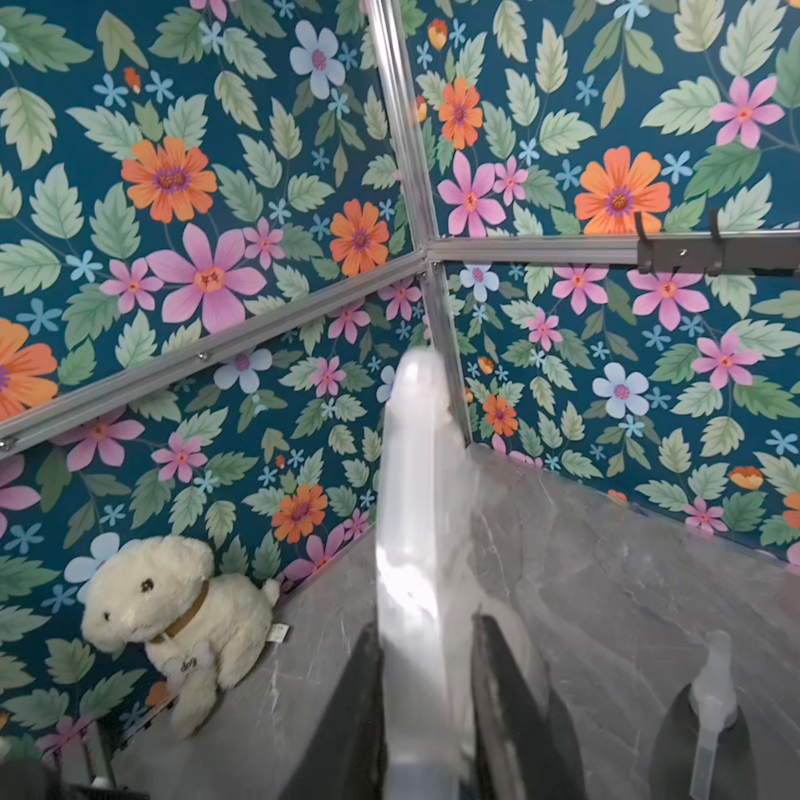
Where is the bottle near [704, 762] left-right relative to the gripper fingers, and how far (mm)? Roughly 196 millimeters right for the bottle near [704, 762].
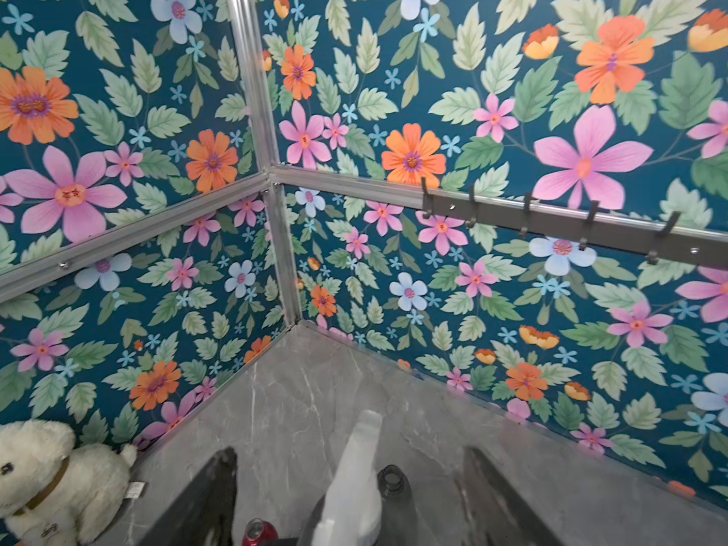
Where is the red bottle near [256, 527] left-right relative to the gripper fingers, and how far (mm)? Roughly 104 millimeters left for the red bottle near [256, 527].
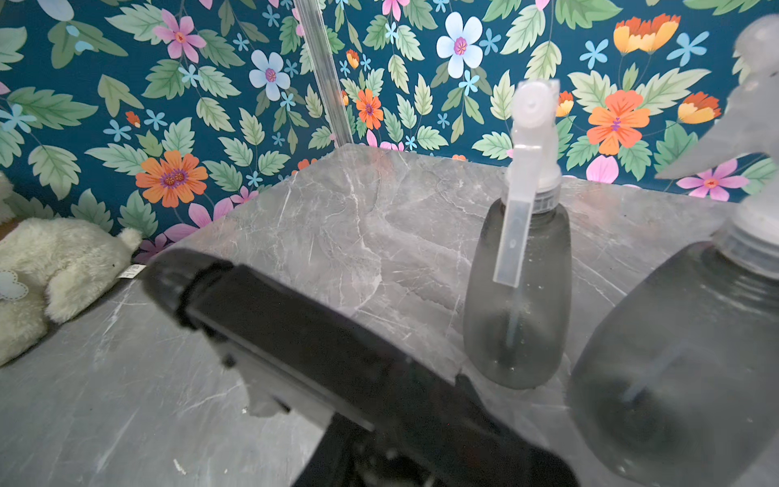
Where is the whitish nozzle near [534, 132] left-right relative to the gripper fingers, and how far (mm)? Roughly 49 millimeters right for the whitish nozzle near [534, 132].
